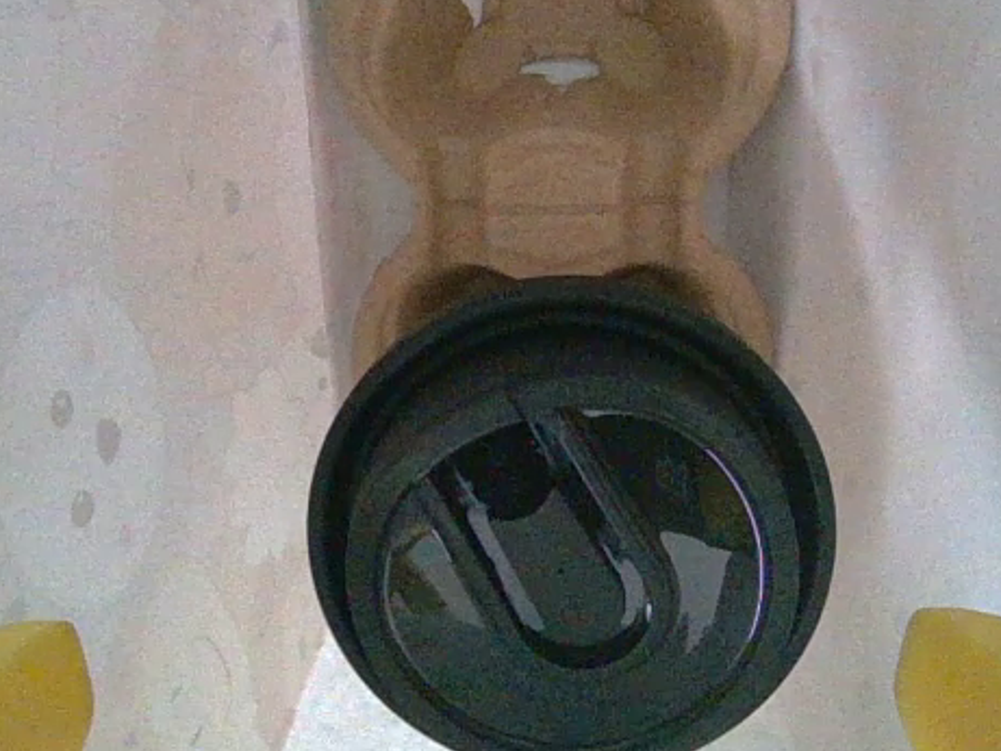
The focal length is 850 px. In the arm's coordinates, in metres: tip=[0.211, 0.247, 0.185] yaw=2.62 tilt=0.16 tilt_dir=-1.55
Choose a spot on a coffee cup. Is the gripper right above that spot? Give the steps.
Coffee cup: at (569, 519)
Spot straight below the gripper: (511, 493)
Error right in the picture ≈ 0.009 m
Error up in the picture ≈ -0.004 m
Picture right, in the arm's axes = (cos(yaw), sin(yaw)) = (cos(2.62), sin(2.62)) = (-0.867, 0.498)
Picture up, in the arm's axes = (-sin(yaw), cos(yaw)) = (-0.498, -0.867)
Move = error right * picture right + error up * picture up = 0.009 * (-0.867, 0.498) + (-0.004) * (-0.498, -0.867) = (-0.006, 0.008) m
Goal = tip + move = (0.211, 0.247) + (-0.006, 0.008) = (0.205, 0.255) m
Length of the move = sqrt((-0.006)^2 + 0.008^2) = 0.010 m
Lined up (within 0.02 m)? 0.010 < 0.02, so yes
